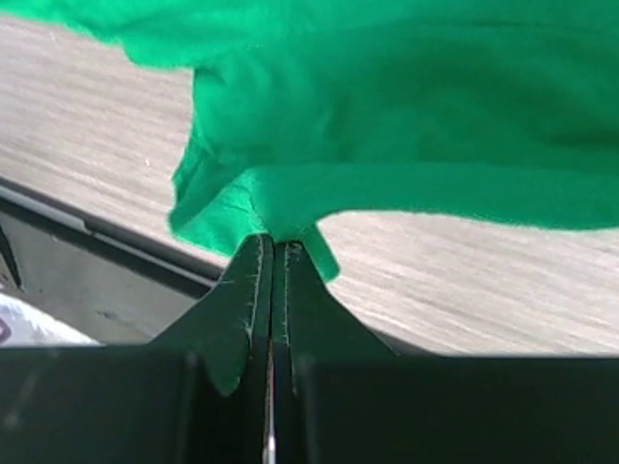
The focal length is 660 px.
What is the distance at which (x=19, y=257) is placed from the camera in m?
0.477

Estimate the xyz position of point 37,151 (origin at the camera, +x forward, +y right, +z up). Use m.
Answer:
(0.372, -0.157, 0.047)

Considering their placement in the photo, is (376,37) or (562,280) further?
(562,280)

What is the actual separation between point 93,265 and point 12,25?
0.169 meters

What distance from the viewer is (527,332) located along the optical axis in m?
0.262

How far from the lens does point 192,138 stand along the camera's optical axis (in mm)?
275

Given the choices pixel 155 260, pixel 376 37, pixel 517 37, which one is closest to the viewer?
pixel 517 37

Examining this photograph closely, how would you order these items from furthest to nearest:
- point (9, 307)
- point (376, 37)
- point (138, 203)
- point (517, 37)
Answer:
point (9, 307)
point (138, 203)
point (376, 37)
point (517, 37)

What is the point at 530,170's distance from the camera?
209mm

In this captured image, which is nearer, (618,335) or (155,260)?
(618,335)

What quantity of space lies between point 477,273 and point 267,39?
0.118 meters

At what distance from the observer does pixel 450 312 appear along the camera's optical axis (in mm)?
278

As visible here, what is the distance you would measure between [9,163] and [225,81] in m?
0.222

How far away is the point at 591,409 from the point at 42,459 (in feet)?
0.089

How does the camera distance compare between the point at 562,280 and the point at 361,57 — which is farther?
the point at 562,280

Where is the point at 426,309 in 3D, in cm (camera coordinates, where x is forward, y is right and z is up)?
(28.4, 4.9, -3.2)

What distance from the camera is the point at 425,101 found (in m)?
0.214

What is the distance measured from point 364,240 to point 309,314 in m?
0.179

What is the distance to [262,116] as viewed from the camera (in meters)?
0.246

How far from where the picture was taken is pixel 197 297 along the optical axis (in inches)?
14.99

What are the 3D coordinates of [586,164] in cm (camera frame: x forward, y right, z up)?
(19.8, 8.3, 2.0)

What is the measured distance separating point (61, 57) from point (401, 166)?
0.581 ft

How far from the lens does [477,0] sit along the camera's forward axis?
18.3 cm
